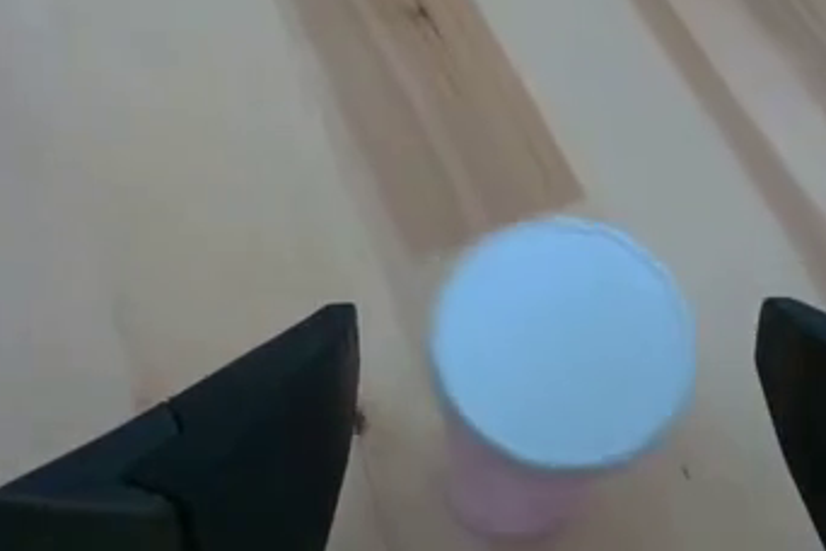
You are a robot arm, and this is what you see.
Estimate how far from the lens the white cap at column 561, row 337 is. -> roughly 7.8 cm
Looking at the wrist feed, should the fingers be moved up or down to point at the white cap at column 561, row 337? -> up
